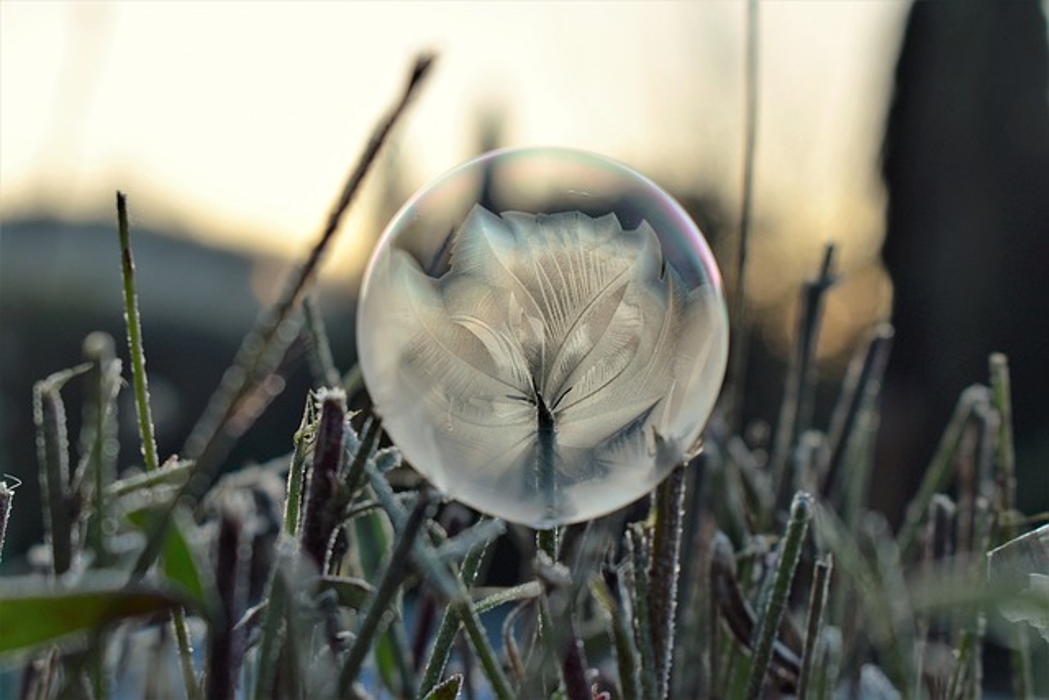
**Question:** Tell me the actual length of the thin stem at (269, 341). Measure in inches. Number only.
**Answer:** 2.0

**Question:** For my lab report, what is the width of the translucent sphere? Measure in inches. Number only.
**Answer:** 1.6

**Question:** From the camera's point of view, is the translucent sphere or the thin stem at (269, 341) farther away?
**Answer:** translucent sphere

